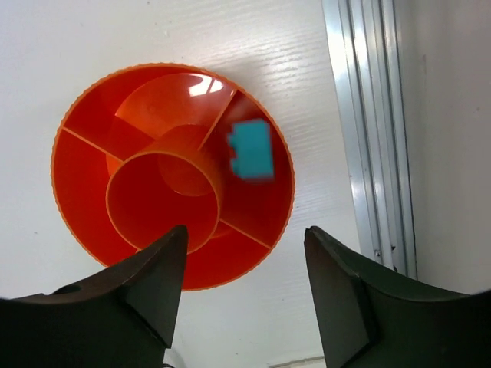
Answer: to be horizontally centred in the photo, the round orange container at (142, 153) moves right.
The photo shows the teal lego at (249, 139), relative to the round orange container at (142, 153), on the right.
